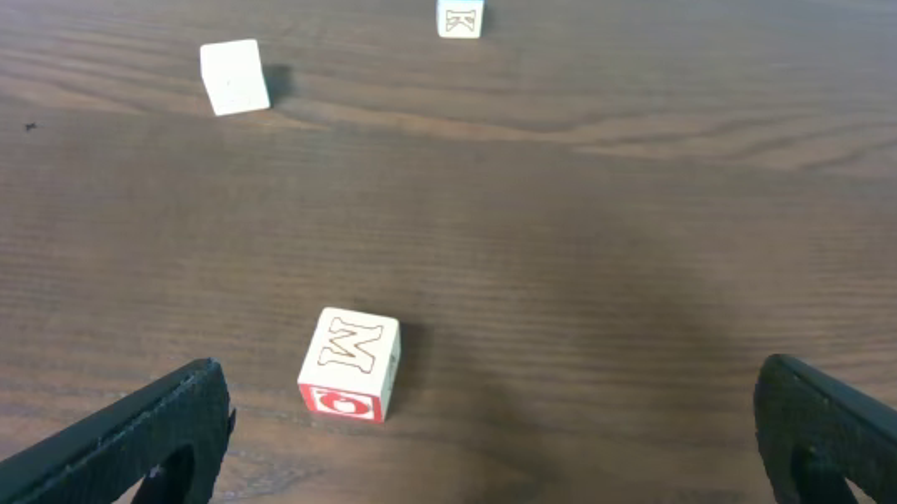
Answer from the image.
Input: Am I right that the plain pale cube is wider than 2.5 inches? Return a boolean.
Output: false
